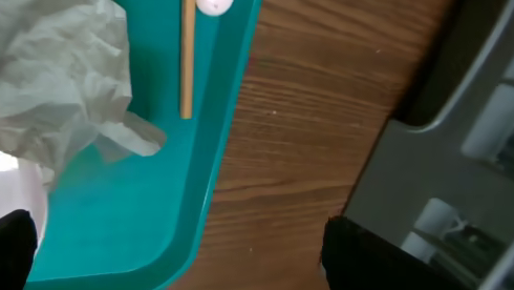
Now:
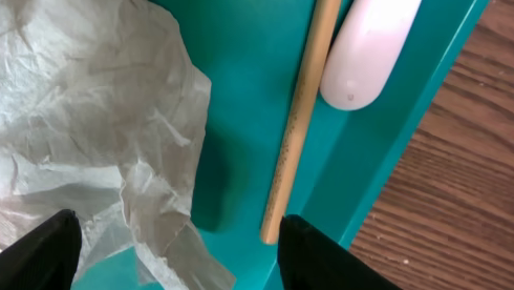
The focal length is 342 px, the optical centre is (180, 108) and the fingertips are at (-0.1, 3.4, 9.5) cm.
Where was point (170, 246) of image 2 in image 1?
[124, 117]
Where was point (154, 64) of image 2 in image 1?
[86, 3]
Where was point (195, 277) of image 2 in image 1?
[142, 131]
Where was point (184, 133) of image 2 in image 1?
[116, 46]
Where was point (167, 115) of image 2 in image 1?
[101, 37]
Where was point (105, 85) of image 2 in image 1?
[54, 23]
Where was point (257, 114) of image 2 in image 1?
[160, 29]
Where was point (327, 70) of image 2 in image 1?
out of view
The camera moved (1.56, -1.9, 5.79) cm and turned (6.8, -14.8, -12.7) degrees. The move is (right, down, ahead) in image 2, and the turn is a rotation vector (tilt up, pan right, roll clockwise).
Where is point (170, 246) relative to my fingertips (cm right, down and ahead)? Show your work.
Match in image 1: (124, 117)
Lens distortion: small
With the camera's turn undone = (124, 117) rotated by (-6.8, 14.8, 12.7) degrees = (207, 155)
Shift in y = 155 - 246 = -91 px
Pixels from centre = 155 - 108 = 47 px
Depth = (focal length * move down - pixels from centre * move ahead) / shift = (342 * (-1.9) - 47 * 5.79) / (-91) = (-649.8 - 272.13) / (-91) = -921.93 / (-91) = 10.1 cm
Right of the camera = (x - centre x) * depth / focal length = (170 - 180) * 10.1 / 342 = -0.3 cm
Down from the camera = (y - centre y) * depth / focal length = (246 - 108) * 10.1 / 342 = 4.1 cm
From the fingertips = (right, down, depth) - fingertips = (-0.3, 4.1, 10.1) - (-0.1, 3.4, 9.5) = (-0.2, 0.7, 0.6) cm
Between the fingers? yes
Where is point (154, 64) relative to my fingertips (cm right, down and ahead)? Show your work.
Match in image 1: (86, 3)
Lens distortion: small
With the camera's turn undone = (86, 3) rotated by (-6.8, 14.8, 12.7) degrees = (197, 41)
Shift in x = 197 - 154 = 43 px
Pixels from centre = 197 - 180 = 17 px
Depth = (focal length * move right - pixels from centre * move ahead) / shift = (342 * 1.56 - 17 * 5.79) / 43 = (533.52 - 98.43) / 43 = 435.09 / 43 = 10.1 cm
Right of the camera = (x - centre x) * depth / focal length = (154 - 180) * 10.1 / 342 = -0.8 cm
Down from the camera = (y - centre y) * depth / focal length = (64 - 108) * 10.1 / 342 = -1.3 cm
From the fingertips = (right, down, depth) - fingertips = (-0.8, -1.3, 10.1) - (-0.1, 3.4, 9.5) = (-0.7, -4.7, 0.6) cm
Between the fingers? no
